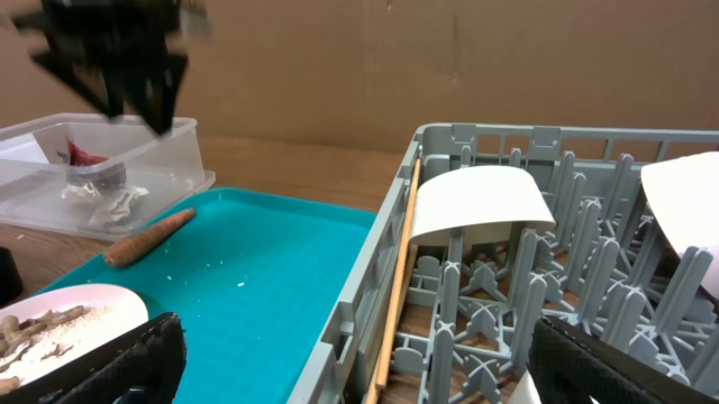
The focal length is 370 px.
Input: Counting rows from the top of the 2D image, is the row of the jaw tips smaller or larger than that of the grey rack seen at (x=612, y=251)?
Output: Larger
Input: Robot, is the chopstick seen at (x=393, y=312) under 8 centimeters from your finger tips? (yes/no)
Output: No
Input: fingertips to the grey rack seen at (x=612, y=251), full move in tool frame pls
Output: Right 17.5 centimeters / down 6.4 centimeters / forward 14.0 centimeters
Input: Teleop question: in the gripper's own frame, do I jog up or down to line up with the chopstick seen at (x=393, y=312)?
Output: Down
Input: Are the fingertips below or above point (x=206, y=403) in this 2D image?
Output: Above
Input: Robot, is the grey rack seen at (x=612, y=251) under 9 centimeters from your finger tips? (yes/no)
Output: No
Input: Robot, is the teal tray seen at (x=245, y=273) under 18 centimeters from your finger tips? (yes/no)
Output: No
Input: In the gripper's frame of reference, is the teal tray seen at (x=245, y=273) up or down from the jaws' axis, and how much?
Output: Down 15.9 centimeters
